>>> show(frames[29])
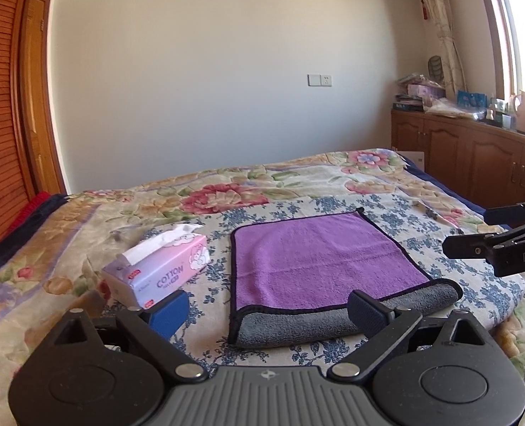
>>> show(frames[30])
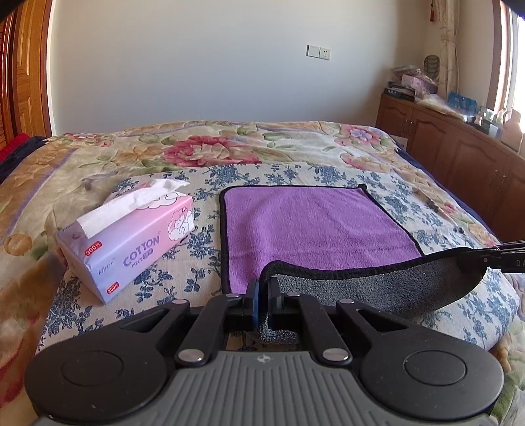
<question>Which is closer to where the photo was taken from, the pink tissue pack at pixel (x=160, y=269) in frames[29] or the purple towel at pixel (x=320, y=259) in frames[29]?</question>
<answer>the pink tissue pack</answer>
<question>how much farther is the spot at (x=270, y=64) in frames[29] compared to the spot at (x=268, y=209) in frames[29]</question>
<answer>0.924 meters</answer>
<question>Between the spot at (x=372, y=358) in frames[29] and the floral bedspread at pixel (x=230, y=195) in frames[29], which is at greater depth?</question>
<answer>the floral bedspread at pixel (x=230, y=195) in frames[29]</answer>
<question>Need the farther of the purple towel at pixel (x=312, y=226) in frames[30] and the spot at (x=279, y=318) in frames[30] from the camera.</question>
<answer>the purple towel at pixel (x=312, y=226) in frames[30]</answer>
